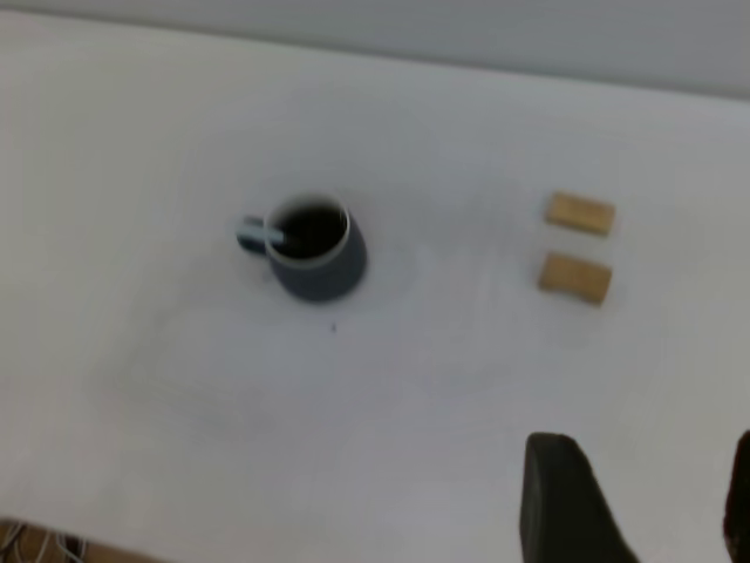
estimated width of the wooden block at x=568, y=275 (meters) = 0.032
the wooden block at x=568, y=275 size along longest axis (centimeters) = 5.8
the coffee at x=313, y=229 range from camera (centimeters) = 67.4
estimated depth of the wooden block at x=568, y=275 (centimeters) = 64.7
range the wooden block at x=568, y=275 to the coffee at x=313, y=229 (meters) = 0.239
